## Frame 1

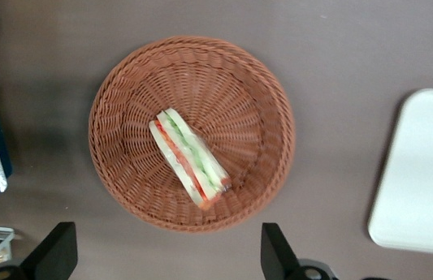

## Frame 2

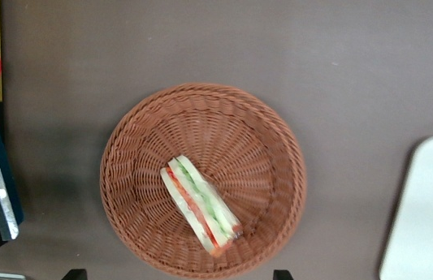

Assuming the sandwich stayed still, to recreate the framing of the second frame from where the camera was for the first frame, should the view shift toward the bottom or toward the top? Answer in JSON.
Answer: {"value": "toward the top"}
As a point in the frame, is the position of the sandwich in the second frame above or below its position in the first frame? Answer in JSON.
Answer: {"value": "below"}
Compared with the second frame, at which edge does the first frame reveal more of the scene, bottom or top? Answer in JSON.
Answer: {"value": "bottom"}
